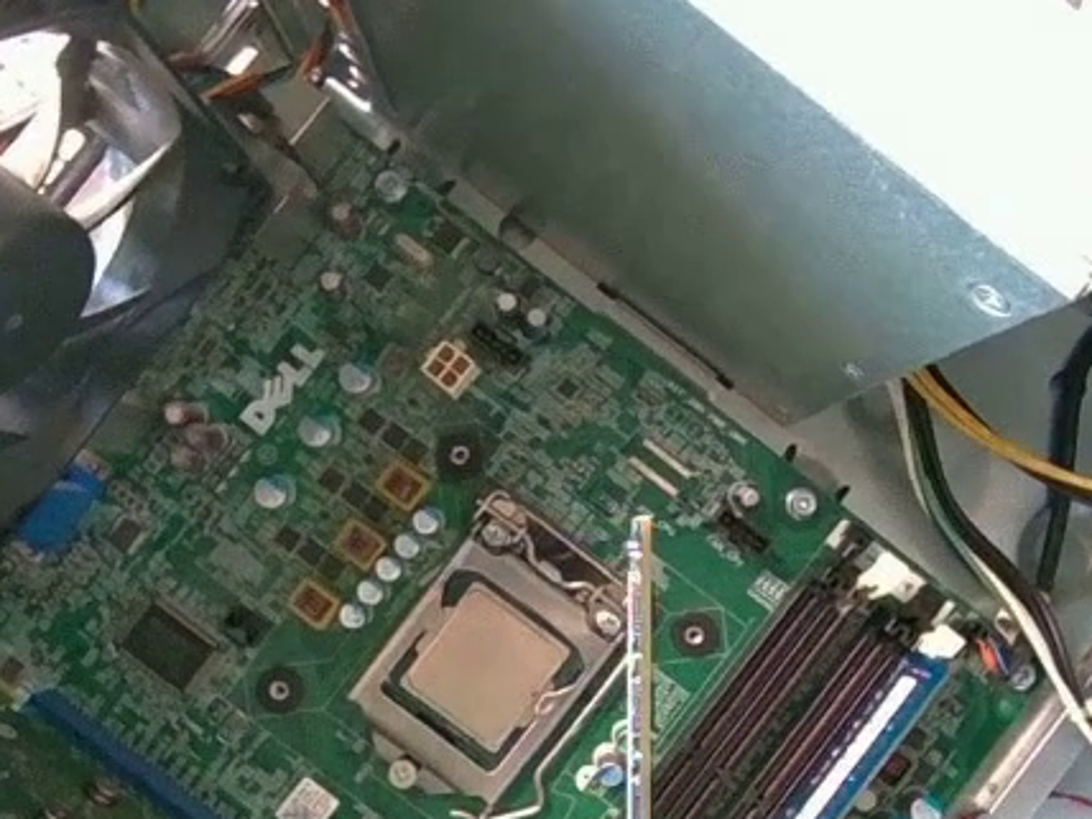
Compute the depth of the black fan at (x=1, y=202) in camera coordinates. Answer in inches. 6 inches
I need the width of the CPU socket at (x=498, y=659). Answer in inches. 2 inches
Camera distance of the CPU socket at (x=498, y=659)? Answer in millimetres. 254 millimetres
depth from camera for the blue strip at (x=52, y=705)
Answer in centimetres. 25 centimetres
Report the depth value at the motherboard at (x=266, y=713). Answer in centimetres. 26 centimetres
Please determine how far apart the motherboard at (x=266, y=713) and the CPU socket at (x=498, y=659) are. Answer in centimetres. 6 centimetres
